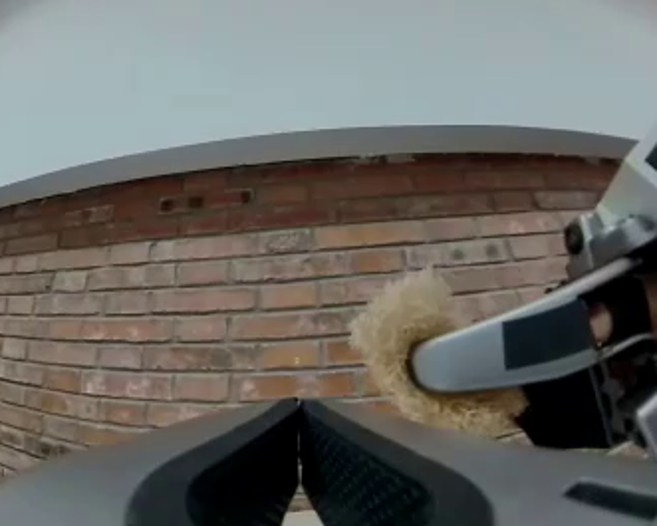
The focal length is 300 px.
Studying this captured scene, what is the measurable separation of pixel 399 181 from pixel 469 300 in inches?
11.93

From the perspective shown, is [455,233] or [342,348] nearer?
[342,348]

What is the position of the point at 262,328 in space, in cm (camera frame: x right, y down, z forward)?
(-12.7, 13.0, 57.2)

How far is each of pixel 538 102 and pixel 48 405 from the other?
137.3cm

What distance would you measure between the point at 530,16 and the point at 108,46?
4.429ft

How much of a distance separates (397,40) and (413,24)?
0.338 ft

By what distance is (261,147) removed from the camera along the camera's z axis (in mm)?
574

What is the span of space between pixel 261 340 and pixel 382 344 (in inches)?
18.22

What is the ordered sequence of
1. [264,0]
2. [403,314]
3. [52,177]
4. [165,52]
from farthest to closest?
1. [264,0]
2. [165,52]
3. [52,177]
4. [403,314]

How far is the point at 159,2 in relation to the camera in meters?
0.70

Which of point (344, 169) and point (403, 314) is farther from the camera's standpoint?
point (344, 169)

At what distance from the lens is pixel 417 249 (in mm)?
628

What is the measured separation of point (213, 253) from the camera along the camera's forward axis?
61.2cm

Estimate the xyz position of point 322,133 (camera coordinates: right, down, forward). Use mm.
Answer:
(-9, -252, 555)

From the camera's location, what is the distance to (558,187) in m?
0.69

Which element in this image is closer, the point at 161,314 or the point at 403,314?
the point at 403,314

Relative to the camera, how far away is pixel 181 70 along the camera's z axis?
592mm

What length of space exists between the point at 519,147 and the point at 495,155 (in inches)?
2.88

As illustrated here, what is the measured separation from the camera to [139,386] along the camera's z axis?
1.729ft

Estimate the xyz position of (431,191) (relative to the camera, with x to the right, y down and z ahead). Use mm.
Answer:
(239, -163, 669)

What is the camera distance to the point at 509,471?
0.06m

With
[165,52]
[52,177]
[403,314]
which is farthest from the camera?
[165,52]

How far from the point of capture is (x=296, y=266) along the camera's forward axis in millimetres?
610
